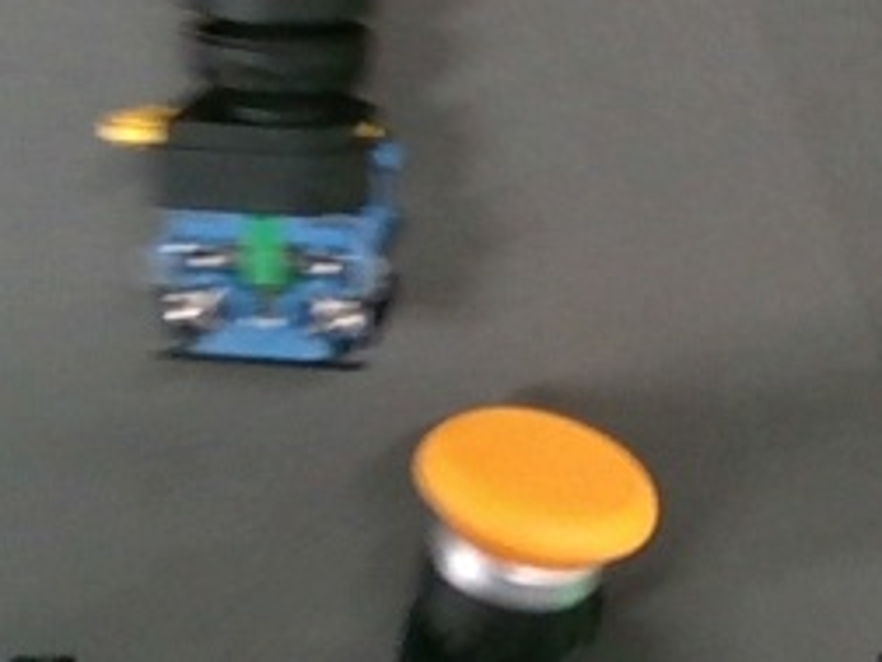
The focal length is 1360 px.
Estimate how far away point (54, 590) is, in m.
0.25
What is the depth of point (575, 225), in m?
0.23
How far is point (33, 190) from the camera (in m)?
0.23
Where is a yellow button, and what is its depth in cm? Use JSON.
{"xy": [544, 492], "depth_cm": 21.6}
